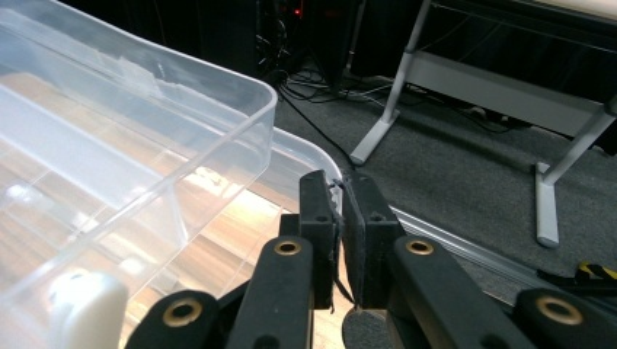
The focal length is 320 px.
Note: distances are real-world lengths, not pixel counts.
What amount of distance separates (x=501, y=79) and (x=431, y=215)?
624mm

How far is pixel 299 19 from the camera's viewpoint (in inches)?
67.81

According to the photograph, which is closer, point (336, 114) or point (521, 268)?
point (521, 268)

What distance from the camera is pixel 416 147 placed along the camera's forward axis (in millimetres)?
1487

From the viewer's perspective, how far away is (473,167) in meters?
1.425

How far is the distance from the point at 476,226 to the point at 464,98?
552mm

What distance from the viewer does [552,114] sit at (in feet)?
4.057

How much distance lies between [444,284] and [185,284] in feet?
0.761

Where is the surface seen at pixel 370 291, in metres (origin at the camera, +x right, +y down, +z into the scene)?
(0.016, 0.031, 0.083)

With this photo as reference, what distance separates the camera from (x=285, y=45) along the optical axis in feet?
5.573

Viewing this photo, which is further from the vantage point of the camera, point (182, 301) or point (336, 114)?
point (336, 114)

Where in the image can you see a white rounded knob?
[88,313]

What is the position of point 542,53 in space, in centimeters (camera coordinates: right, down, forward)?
(103.3, -53.6, 138.4)

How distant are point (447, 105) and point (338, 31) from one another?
28.55 inches

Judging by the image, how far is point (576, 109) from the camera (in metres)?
1.187

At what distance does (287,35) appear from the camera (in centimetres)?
167.6

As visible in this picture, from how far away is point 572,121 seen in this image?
1.217 metres
